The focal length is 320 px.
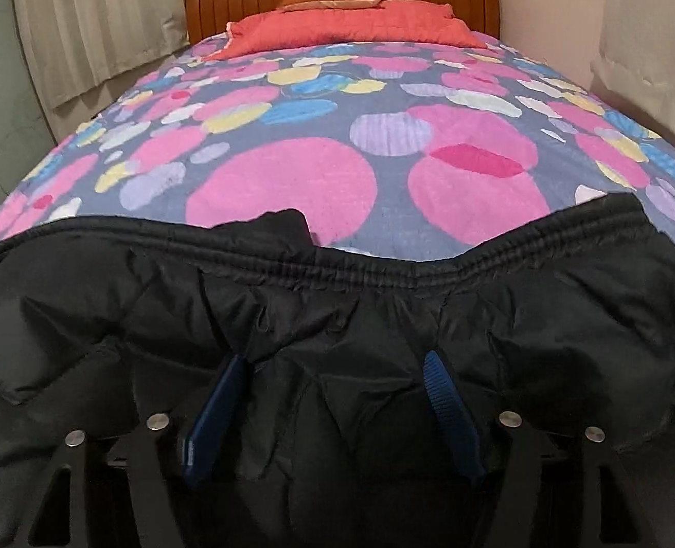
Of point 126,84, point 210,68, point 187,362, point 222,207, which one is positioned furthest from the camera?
point 126,84

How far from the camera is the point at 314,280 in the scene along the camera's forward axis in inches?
6.05

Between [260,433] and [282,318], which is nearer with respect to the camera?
[260,433]

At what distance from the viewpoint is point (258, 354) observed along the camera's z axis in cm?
13.6

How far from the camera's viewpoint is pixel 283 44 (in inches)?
32.02

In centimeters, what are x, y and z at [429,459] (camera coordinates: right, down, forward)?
(3.3, 6.5, 9.4)

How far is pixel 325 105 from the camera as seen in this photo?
1.160 feet

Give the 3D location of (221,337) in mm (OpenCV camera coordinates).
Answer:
(-53, 29, 137)

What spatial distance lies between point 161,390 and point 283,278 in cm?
7.9

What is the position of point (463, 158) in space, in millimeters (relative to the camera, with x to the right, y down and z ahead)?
(111, -102, 249)

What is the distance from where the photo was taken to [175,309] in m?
0.136

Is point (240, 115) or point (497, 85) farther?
point (497, 85)

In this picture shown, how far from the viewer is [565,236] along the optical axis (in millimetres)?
133

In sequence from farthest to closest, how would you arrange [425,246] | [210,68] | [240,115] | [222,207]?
[210,68]
[240,115]
[222,207]
[425,246]

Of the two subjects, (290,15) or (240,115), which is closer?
(240,115)

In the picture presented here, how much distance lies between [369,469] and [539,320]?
9.6 cm

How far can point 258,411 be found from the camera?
115 millimetres

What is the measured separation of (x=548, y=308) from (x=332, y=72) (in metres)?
0.537

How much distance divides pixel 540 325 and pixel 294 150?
24.7cm

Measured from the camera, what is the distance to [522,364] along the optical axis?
11.4 centimetres

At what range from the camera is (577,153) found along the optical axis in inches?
10.43

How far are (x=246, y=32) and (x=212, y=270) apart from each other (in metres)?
1.266

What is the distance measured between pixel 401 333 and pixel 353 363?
2.6 centimetres
